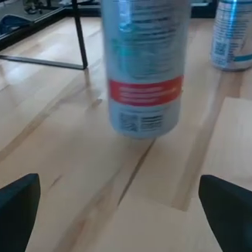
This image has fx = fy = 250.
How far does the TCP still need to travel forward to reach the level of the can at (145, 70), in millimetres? The can at (145, 70): 86 millimetres.
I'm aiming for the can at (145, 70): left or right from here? I'm going with right.
